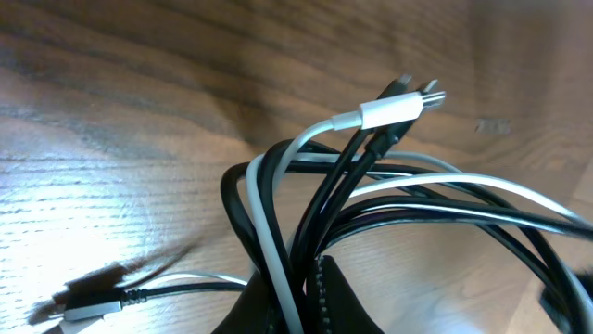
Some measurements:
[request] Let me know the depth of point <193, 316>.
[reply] 17.5 centimeters
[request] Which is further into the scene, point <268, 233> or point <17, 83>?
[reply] point <17, 83>
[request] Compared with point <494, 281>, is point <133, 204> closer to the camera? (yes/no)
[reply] yes
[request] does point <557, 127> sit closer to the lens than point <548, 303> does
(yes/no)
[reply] no
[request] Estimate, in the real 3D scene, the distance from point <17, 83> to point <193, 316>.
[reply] 14.1 centimeters
